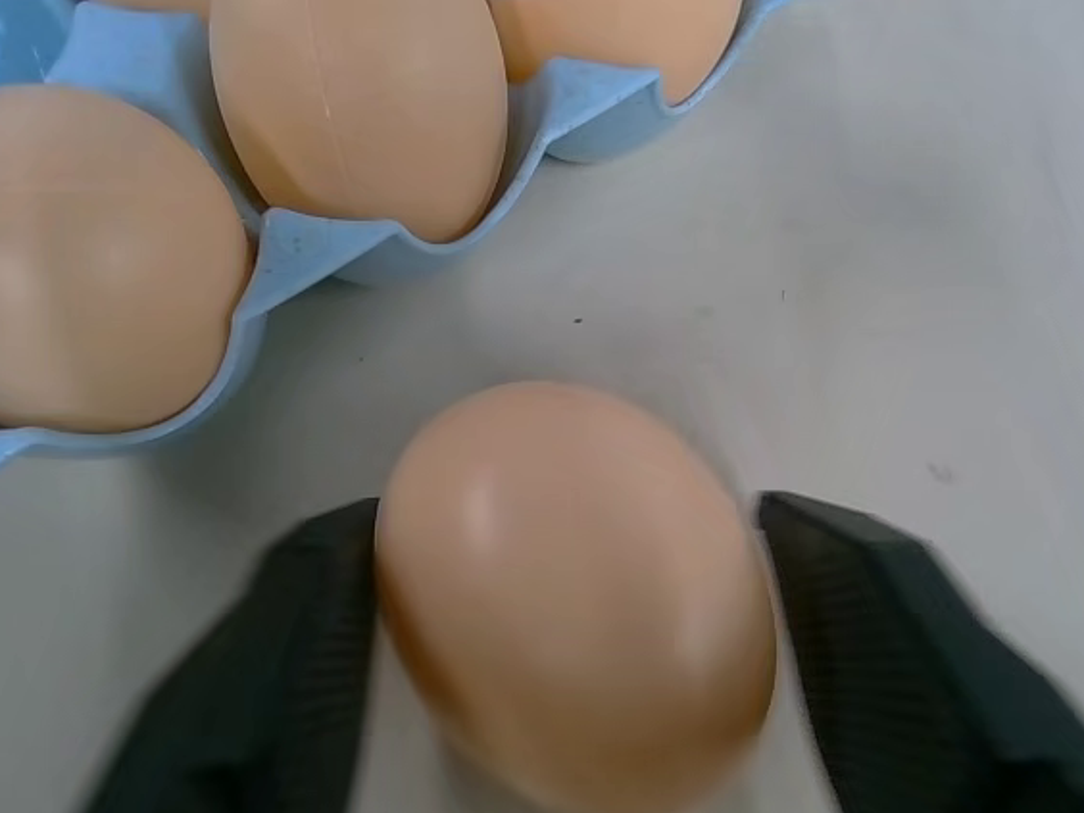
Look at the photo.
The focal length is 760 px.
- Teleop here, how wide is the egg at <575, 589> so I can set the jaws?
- about 4.3 cm
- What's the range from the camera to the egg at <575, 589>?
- about 7.5 cm
